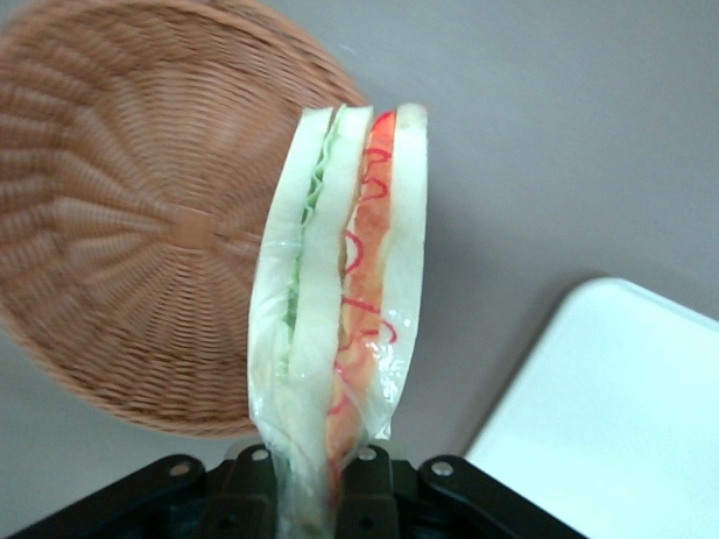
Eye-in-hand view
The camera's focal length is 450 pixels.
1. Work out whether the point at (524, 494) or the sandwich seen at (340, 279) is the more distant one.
the point at (524, 494)
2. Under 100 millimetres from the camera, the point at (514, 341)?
no
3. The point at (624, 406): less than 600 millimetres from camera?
yes
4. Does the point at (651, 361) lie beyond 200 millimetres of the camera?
yes
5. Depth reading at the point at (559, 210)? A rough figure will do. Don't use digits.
three hundred thirteen millimetres
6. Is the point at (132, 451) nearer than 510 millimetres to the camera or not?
yes
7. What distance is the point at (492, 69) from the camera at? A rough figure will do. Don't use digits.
two hundred ninety millimetres
